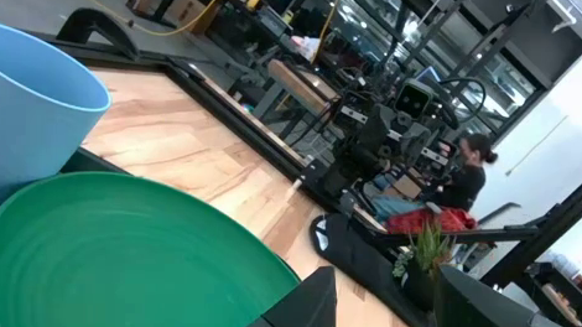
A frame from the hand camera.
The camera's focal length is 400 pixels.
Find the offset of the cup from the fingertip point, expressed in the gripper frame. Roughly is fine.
19 centimeters to the left, 4 centimeters up and 13 centimeters forward from the fingertips.
